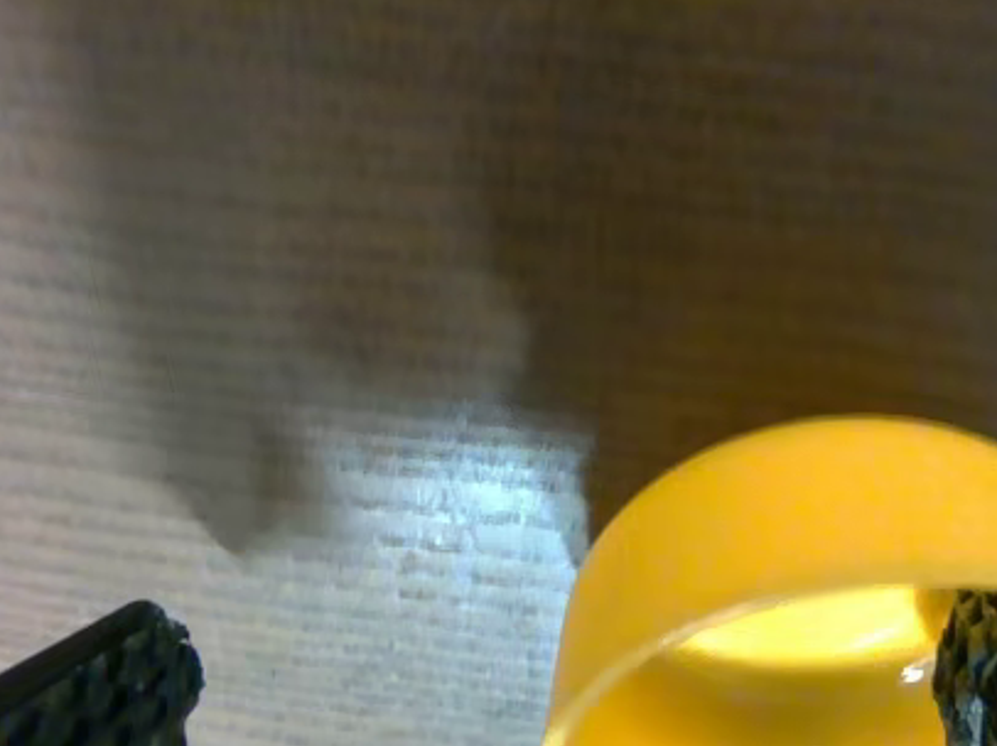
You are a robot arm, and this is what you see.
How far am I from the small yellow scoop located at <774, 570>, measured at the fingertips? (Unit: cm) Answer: 3.7cm
